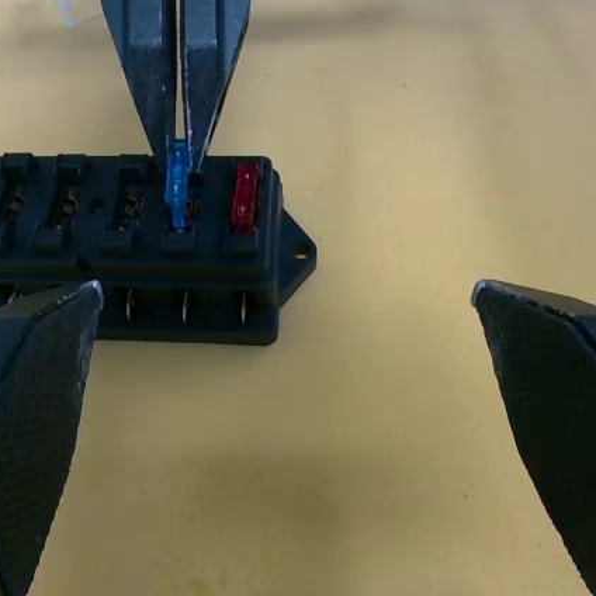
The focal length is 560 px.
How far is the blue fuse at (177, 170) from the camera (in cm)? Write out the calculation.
Actual span ≈ 2.4 cm
Endpoints: (174, 228), (180, 139)
Apparent span = √((180 - 174)² + (228 - 139)²) = 89 px
Depth = focal length × actual span / apparent span = 560 × 2.4 / 89 = 15.1 cm
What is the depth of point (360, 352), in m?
0.147
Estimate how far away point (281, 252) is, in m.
0.160
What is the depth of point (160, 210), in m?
0.145
